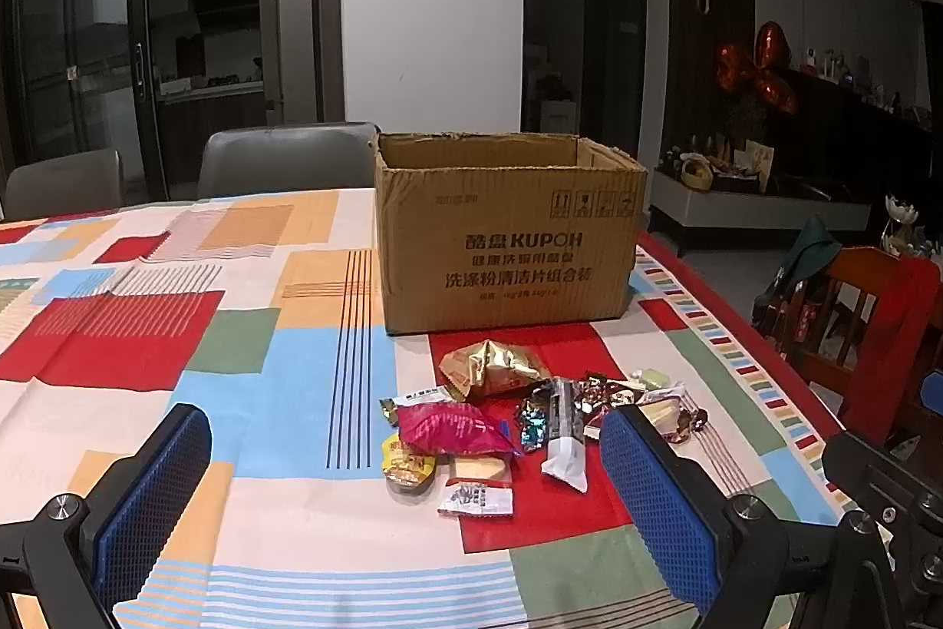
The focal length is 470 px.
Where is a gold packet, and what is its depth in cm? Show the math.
Position in the image: (489, 366)
Edges: (446, 376), (536, 357)
Span in the image = sqrt((536 - 446)**2 + (376 - 357)**2) = 92 px
Physical span ~ 6.8 cm
Depth = focal length * physical span / span in the image = 470 * 6.8 / 92 = 34.7 cm
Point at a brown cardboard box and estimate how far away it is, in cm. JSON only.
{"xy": [515, 227], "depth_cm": 37.7}
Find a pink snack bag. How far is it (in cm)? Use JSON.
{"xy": [438, 428], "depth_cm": 27.6}
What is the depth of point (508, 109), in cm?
151.6
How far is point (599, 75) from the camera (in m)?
3.118
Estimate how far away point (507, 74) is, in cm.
145.9
